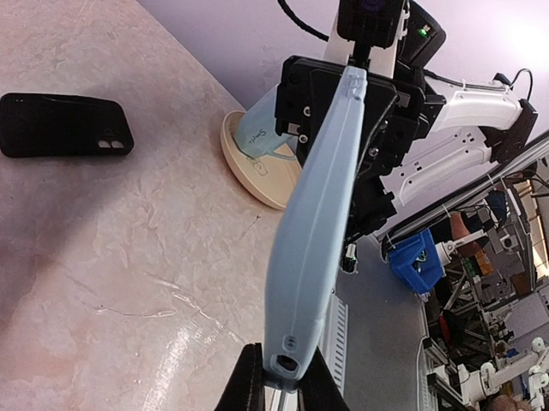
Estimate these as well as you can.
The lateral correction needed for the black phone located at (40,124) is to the left.
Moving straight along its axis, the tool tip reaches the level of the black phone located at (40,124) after 175 millimetres.
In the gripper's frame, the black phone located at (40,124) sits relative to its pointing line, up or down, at 59 millimetres up.
